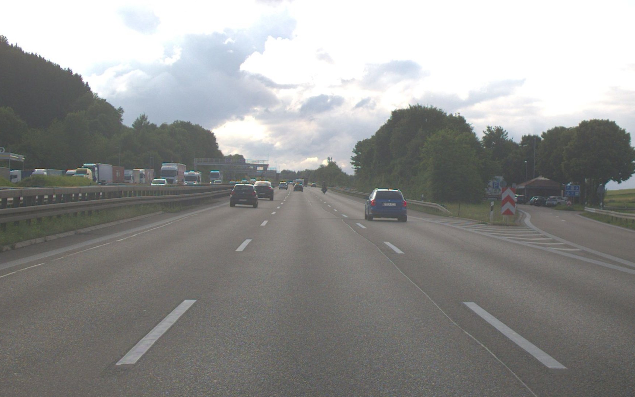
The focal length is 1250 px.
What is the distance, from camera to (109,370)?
10.1 metres

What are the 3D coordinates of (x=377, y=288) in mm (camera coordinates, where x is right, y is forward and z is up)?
(881, 18313, -1314)

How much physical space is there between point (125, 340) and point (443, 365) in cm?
328

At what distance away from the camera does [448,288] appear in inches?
725

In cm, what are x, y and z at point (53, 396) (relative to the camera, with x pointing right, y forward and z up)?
(-188, 891, -140)

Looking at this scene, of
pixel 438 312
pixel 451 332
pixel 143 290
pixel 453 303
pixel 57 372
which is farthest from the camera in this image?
pixel 143 290

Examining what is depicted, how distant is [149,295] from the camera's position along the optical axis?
16947mm

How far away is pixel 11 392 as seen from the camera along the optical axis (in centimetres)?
908

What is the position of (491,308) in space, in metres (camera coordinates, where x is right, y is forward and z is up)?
(2.15, 15.50, -1.35)

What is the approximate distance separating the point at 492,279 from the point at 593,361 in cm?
952

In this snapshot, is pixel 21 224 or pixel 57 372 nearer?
pixel 57 372

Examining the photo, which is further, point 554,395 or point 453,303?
point 453,303

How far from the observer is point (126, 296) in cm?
1666

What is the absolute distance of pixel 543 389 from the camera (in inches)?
374

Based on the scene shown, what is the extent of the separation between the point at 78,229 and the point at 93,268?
1249 centimetres

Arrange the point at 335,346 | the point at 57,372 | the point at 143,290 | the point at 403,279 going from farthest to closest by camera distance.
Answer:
the point at 403,279 → the point at 143,290 → the point at 335,346 → the point at 57,372

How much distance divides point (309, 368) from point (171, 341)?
215cm

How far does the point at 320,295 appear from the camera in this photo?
56.3 ft

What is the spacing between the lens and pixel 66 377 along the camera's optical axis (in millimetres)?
9781

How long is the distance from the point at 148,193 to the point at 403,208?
35.6 feet

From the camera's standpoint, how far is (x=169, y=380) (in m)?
9.67

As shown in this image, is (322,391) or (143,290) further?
(143,290)

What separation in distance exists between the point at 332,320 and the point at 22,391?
18.2ft
